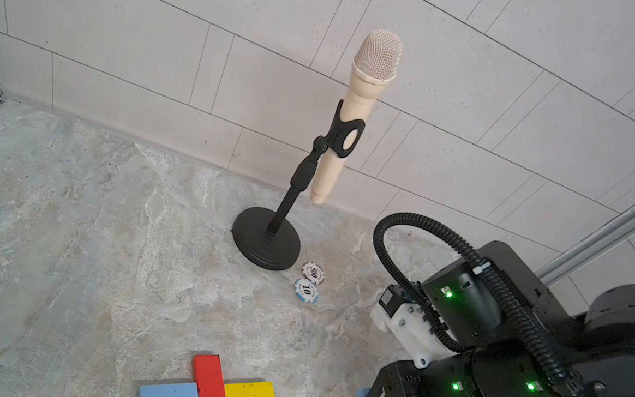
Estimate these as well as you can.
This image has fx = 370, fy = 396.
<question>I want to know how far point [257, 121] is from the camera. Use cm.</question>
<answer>64.5 cm</answer>
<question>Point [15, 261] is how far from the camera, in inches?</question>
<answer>13.9 in</answer>
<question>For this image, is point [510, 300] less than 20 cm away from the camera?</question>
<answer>no</answer>
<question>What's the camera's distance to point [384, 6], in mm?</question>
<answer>571 mm</answer>
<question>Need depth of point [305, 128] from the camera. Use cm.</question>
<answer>66.7 cm</answer>
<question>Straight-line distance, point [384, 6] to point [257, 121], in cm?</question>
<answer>23.8 cm</answer>
